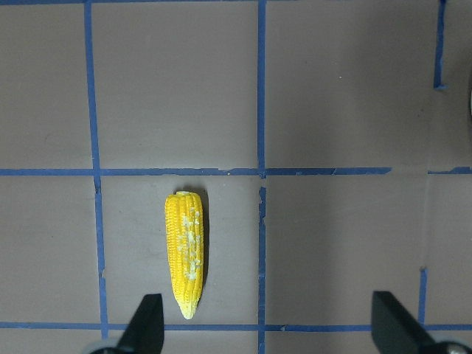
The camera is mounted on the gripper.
the corn seen at x=185, y=251 horizontal side vs hand: left
the corn seen at x=185, y=251 depth along approach from the jaw tips (cm): 29
